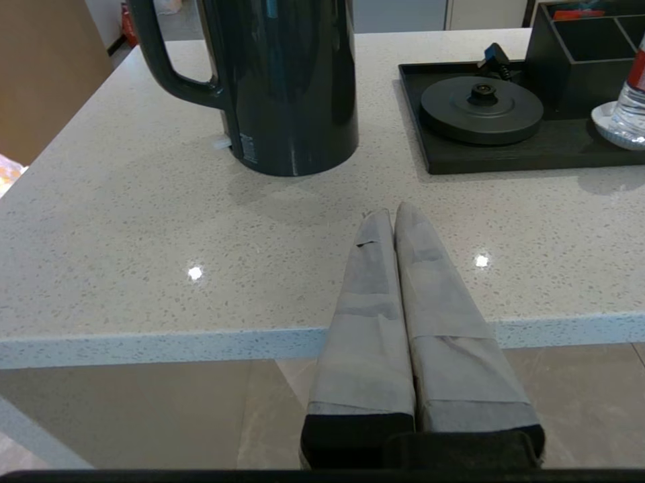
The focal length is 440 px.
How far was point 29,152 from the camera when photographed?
83.21 inches

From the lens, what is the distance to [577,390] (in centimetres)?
112.4

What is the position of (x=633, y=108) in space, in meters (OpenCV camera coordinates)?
(0.316, -0.136, 0.420)

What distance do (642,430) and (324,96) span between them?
119.5cm

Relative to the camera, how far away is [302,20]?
362mm

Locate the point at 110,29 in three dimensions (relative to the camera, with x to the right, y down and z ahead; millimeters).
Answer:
(-1559, -1572, 3329)

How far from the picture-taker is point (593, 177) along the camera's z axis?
1.382ft

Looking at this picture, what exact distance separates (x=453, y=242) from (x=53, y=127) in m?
2.52

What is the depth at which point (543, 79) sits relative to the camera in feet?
1.73

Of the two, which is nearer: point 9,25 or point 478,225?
point 478,225

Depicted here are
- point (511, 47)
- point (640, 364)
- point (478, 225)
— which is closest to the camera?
point (478, 225)

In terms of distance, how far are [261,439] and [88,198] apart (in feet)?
2.93

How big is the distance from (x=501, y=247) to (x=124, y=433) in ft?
1.70

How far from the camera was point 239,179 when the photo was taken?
1.506 feet

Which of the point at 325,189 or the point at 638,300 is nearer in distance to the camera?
the point at 638,300

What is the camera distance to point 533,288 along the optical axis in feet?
1.07

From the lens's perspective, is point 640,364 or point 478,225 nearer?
point 478,225

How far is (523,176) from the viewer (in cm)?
42.9

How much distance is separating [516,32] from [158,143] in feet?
1.98

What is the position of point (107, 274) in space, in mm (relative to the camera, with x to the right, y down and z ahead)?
(-180, 28, 377)

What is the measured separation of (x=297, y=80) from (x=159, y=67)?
0.12 meters

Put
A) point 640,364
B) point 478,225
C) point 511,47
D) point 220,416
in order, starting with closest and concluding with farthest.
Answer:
1. point 478,225
2. point 511,47
3. point 220,416
4. point 640,364

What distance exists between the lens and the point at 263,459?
3.601 feet
